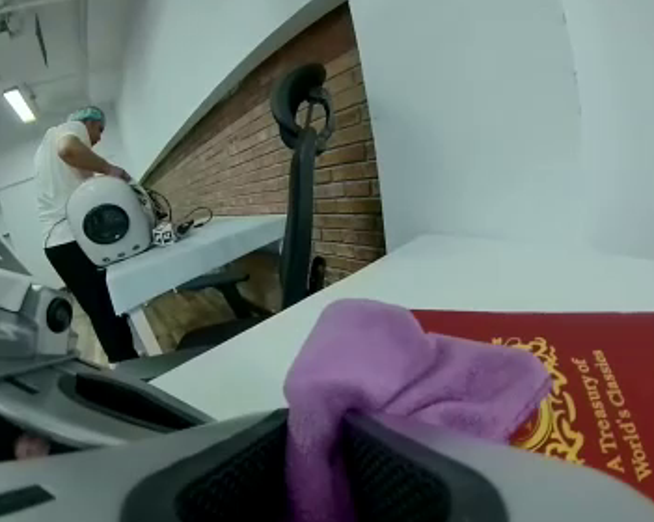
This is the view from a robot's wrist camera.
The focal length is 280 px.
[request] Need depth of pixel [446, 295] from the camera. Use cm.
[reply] approximately 32.7 cm
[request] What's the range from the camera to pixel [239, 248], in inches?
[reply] approximately 43.6 in
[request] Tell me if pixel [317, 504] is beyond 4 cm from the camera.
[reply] yes
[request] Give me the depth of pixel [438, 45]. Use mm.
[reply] approximately 412 mm
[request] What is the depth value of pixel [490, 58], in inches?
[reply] approximately 14.2 in
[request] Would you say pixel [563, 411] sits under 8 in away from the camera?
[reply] yes
